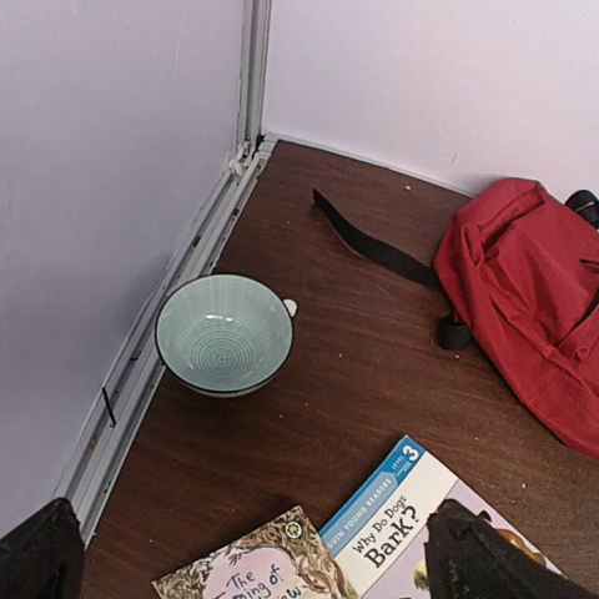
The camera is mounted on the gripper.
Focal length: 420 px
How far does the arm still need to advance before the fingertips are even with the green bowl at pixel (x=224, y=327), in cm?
About 27.3 centimetres, forward only.

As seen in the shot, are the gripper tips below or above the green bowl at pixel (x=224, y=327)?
In the shot, the gripper tips are below the green bowl at pixel (x=224, y=327).

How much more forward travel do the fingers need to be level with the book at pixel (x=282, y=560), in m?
0.113 metres ahead.

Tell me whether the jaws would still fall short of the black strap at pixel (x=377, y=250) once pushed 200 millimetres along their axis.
yes

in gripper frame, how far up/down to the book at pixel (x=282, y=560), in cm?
In the gripper frame, the vertical correction needed to align with the book at pixel (x=282, y=560) is 19.7 centimetres down.

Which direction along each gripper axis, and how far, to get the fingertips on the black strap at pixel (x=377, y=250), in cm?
Using the gripper's own axes, the move from the fingertips to the black strap at pixel (x=377, y=250) is 14.2 centimetres right, 4.1 centimetres down and 39.5 centimetres forward.

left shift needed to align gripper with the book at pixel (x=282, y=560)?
no

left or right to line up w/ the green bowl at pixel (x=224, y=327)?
Left for the green bowl at pixel (x=224, y=327).

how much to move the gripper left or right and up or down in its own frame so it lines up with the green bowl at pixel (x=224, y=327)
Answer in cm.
The sideways and vertical offset from the gripper's axis to the green bowl at pixel (x=224, y=327) is 2.7 centimetres left and 8.1 centimetres down.

